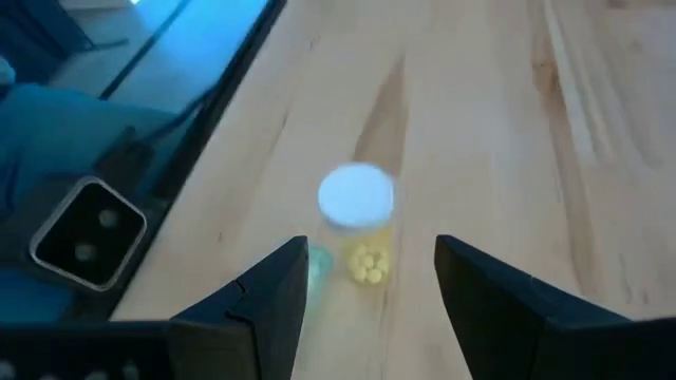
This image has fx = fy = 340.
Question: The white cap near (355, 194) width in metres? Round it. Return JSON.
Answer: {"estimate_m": 0.03}

